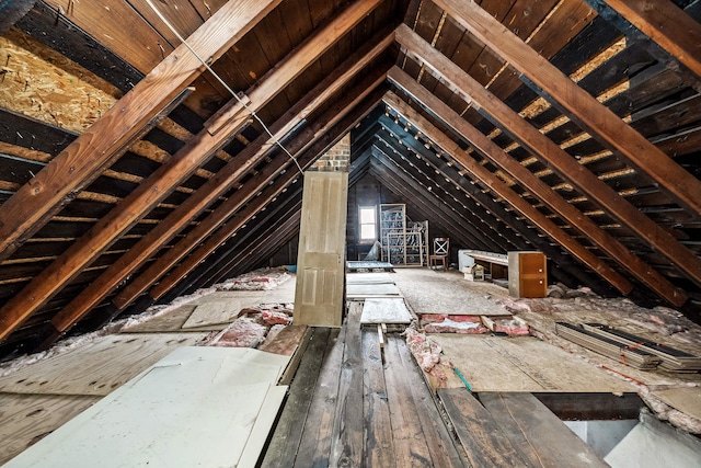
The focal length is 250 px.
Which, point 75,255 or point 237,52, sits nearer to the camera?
point 237,52

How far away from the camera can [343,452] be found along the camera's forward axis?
1.24 meters

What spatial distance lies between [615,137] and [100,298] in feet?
14.2

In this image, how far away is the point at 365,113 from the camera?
3.34m

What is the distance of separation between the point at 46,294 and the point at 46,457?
1153mm

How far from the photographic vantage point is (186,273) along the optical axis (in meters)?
3.42

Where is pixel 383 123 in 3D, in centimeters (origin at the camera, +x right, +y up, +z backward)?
(64, 210, -468)

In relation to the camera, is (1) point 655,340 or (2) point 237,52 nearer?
(2) point 237,52

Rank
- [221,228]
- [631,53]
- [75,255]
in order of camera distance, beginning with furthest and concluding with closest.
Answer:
1. [221,228]
2. [75,255]
3. [631,53]

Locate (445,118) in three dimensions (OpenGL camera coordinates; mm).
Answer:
(1025, 1244, -2662)

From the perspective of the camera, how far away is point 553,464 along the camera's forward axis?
47.3 inches

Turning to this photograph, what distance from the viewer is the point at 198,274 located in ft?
13.9

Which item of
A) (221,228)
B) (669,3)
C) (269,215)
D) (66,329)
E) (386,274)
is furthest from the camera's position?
(386,274)

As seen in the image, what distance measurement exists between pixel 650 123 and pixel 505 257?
396 centimetres

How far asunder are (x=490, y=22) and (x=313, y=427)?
262 cm

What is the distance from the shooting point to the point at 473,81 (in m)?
2.03

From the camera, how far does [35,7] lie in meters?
0.80

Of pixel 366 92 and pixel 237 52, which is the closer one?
pixel 237 52

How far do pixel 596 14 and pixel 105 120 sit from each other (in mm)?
2510

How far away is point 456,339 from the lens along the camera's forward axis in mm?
2748

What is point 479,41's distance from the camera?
1706mm

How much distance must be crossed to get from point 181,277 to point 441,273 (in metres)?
6.24

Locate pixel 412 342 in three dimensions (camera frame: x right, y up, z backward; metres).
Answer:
(0.61, -1.07, -2.44)
